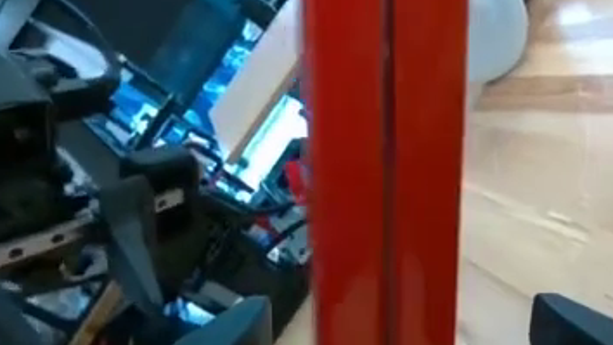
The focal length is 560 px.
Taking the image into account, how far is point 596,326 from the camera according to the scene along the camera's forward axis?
0.274ft

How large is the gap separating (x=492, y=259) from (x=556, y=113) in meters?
0.111

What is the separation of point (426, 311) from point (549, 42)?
16.04 inches

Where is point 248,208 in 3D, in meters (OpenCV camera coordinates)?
(-0.053, 0.035, 0.537)

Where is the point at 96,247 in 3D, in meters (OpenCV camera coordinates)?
(-0.115, 0.042, 0.321)

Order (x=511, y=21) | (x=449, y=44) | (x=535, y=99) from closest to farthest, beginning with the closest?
(x=449, y=44) < (x=535, y=99) < (x=511, y=21)

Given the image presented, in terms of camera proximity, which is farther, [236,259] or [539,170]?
[236,259]

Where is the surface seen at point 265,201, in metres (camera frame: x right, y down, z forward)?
(-0.039, 0.030, 0.571)

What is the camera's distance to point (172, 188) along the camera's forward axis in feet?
1.118

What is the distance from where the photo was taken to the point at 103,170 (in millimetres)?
317

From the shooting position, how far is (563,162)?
0.321 metres

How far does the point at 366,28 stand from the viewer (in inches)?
2.99

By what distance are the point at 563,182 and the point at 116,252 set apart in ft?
0.804

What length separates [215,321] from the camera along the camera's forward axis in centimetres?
9.3

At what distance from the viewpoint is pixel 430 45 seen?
0.076m

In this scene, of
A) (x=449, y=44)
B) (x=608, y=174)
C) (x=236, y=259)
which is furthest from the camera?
(x=236, y=259)

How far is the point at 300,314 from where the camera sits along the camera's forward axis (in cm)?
52.3

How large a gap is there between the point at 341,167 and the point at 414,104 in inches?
0.51

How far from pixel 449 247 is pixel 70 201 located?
26.8cm

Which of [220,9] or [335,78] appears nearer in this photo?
[335,78]

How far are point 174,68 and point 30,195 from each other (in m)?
3.127

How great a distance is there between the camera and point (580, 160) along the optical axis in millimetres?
308
